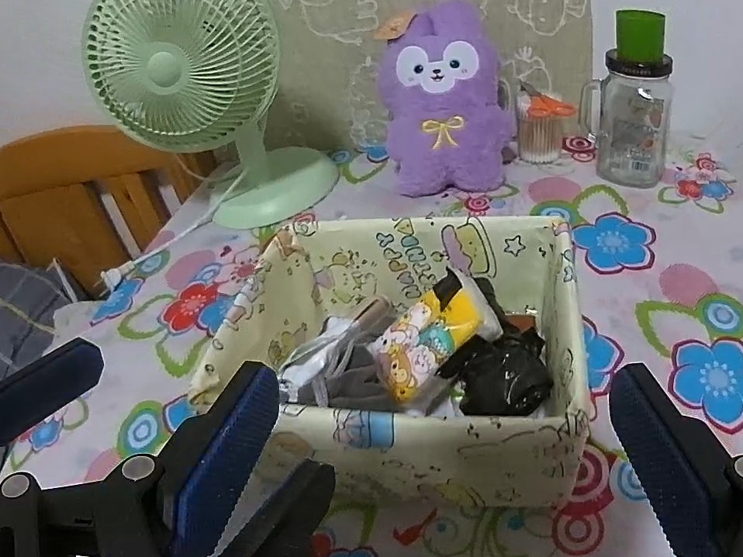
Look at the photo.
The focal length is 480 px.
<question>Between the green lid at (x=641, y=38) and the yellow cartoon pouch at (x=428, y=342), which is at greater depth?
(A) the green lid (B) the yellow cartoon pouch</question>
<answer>A</answer>
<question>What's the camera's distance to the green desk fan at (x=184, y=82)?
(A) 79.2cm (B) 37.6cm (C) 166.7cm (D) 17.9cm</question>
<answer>B</answer>
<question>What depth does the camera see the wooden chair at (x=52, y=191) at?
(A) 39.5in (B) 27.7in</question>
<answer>B</answer>
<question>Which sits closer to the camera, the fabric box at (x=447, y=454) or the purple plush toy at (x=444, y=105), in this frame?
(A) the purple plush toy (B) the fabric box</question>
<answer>B</answer>
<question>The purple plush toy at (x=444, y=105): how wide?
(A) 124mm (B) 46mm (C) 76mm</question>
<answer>A</answer>
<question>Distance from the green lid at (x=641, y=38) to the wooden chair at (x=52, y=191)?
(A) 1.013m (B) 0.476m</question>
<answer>A</answer>
